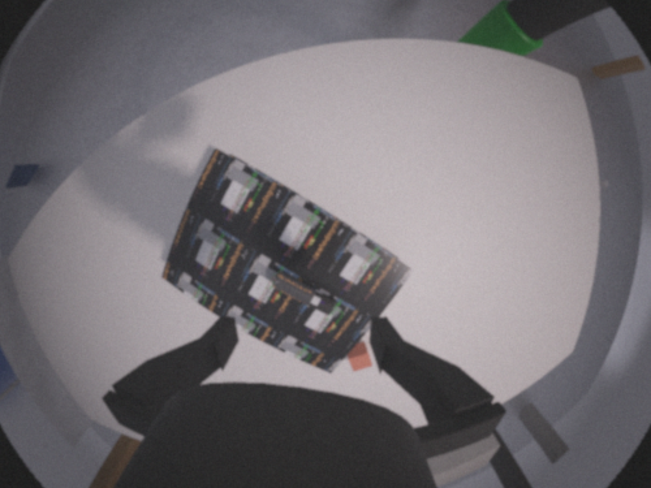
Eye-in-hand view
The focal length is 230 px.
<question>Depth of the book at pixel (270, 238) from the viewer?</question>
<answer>The book at pixel (270, 238) sits about 0.173m away.</answer>
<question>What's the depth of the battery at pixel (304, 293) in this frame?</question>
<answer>Roughly 0.169m from the viewpoint.</answer>
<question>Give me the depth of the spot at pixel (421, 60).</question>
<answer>About 0.170m from the camera.</answer>
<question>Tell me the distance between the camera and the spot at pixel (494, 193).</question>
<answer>Roughly 0.202m from the viewpoint.</answer>
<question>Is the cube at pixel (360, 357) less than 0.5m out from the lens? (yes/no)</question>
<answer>Yes.</answer>
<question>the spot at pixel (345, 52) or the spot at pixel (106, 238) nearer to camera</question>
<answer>Looks like the spot at pixel (345, 52).</answer>
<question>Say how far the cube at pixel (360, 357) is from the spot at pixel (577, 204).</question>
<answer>About 0.408m apart.</answer>
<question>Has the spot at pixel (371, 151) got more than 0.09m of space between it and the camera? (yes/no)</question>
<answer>Yes.</answer>
